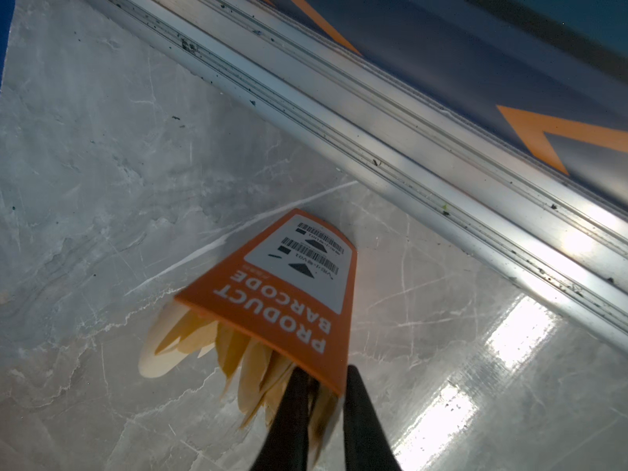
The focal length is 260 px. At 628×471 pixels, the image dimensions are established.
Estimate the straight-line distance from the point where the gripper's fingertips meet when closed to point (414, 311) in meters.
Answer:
0.10

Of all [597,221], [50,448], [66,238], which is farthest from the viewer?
[50,448]

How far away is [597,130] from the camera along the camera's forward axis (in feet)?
0.34

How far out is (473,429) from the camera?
0.572ft

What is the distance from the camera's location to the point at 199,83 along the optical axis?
7.74 inches

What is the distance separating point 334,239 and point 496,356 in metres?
0.12

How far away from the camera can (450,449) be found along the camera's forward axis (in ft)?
0.60

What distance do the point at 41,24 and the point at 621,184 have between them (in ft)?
1.42

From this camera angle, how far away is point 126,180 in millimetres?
233

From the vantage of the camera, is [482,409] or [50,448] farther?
[50,448]

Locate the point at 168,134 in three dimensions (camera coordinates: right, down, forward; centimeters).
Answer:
(-11.3, -7.5, 21.2)

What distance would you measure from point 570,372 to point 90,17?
0.41 m

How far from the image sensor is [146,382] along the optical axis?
266 millimetres

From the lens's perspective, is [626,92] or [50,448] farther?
[50,448]

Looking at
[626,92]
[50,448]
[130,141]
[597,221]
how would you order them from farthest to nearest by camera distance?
[50,448]
[130,141]
[597,221]
[626,92]

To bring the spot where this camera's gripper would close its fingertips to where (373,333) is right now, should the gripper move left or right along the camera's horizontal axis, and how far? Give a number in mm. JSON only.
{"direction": "right", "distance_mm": 37}

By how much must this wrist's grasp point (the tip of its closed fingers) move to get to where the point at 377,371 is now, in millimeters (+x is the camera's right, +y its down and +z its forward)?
(41, 43, 94)

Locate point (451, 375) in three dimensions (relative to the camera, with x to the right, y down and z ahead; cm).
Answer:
(9.2, 8.7, 17.3)

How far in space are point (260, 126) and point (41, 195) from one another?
24.2 centimetres

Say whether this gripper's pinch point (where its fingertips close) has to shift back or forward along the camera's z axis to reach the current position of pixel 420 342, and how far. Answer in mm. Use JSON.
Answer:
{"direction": "forward", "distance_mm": 80}

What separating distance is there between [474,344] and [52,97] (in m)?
0.39

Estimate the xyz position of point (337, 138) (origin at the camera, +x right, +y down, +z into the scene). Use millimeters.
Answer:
(17, -65, 186)

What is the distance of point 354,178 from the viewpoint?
17.2cm

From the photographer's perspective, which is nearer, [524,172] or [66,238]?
[524,172]

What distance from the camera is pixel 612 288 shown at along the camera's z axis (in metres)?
0.15

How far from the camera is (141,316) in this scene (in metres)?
0.25

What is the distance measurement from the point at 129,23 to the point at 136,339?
0.824ft
